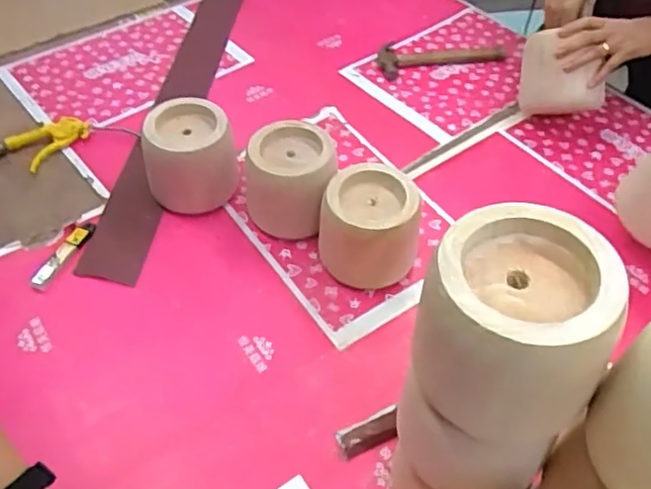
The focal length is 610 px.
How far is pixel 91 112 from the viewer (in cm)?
108.4

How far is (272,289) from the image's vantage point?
0.864m

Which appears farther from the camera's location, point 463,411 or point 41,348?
point 41,348

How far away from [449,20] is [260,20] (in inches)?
15.88

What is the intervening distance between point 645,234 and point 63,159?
90.9 centimetres

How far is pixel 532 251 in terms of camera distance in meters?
0.442

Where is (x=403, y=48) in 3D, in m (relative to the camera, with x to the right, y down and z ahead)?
(0.160, -0.402, 1.258)

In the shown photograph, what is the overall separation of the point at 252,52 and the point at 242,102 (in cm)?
13.2

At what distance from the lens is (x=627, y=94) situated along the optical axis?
1.224m

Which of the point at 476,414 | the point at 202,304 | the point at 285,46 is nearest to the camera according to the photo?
the point at 476,414

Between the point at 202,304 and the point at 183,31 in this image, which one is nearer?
the point at 202,304

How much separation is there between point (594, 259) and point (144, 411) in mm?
566

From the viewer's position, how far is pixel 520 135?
109.3cm

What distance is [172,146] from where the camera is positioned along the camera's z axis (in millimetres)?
875

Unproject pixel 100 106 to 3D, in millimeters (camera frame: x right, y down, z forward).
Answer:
(-402, -247, 1092)

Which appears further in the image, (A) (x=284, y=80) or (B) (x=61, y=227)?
(A) (x=284, y=80)

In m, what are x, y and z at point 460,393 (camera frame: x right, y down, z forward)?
(0.095, 0.105, 0.431)

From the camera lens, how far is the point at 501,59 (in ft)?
4.062

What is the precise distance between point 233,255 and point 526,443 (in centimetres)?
55.1

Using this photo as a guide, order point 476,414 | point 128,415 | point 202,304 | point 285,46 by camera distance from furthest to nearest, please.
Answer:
point 285,46 → point 202,304 → point 128,415 → point 476,414

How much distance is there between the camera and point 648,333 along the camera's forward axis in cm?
39.5

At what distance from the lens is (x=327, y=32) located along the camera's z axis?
123.9cm

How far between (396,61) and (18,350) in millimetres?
831
